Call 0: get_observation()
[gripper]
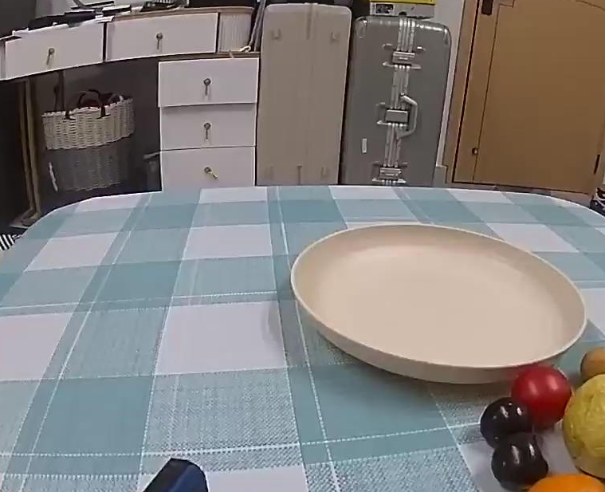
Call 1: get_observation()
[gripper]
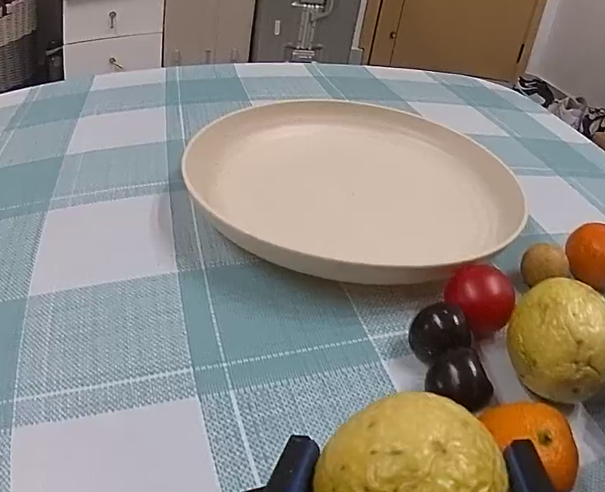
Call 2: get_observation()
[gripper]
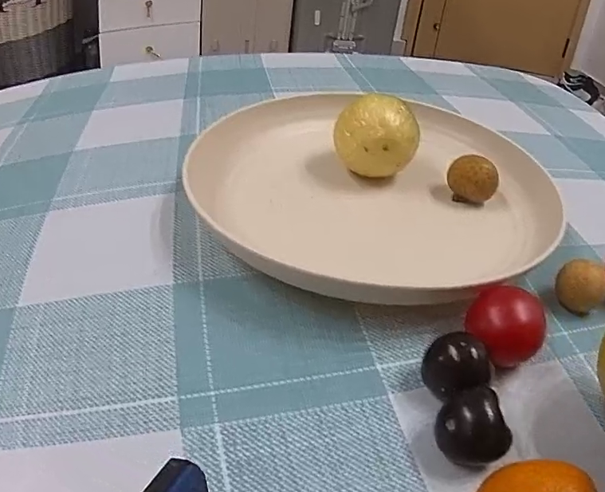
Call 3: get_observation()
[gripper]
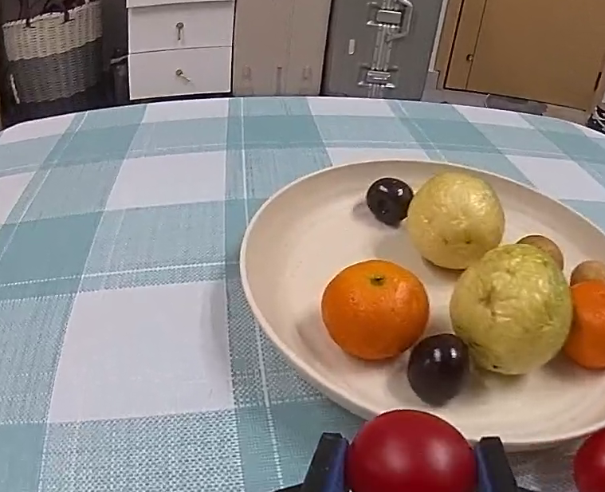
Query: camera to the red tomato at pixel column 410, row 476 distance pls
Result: approx. 10.3 cm
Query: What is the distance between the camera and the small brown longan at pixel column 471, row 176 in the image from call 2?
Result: approx. 29.2 cm
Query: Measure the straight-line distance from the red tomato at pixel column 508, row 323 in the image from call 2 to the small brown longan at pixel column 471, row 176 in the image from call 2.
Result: approx. 12.9 cm
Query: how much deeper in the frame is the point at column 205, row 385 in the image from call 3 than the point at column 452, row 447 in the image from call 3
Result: approx. 10.7 cm
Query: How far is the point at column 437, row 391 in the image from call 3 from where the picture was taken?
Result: approx. 19.3 cm
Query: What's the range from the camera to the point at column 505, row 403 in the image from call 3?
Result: approx. 19.7 cm
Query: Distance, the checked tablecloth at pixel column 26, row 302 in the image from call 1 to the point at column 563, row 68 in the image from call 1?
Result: approx. 280.9 cm
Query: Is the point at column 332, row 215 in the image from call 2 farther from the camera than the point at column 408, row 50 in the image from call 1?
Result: nope
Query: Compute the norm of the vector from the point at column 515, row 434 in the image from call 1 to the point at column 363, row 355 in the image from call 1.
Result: approx. 9.0 cm
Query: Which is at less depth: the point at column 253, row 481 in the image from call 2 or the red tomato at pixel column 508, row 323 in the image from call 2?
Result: the point at column 253, row 481 in the image from call 2
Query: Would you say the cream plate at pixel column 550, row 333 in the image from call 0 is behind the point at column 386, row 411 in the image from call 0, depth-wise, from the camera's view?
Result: yep
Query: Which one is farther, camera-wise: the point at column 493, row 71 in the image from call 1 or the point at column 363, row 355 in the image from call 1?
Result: the point at column 493, row 71 in the image from call 1
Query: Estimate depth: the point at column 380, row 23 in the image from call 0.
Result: approx. 160.6 cm
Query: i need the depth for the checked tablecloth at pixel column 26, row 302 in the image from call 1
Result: approx. 23.3 cm
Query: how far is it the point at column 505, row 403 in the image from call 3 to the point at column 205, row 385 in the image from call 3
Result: approx. 13.6 cm
